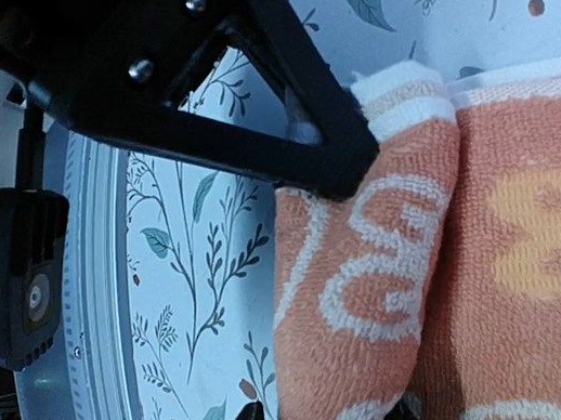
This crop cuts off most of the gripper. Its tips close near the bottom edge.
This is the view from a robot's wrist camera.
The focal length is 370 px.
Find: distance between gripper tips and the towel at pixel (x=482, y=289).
Something like 5.5 cm.
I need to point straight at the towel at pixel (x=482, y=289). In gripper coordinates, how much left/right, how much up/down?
You'd move 4.2 cm right and 3.4 cm up.
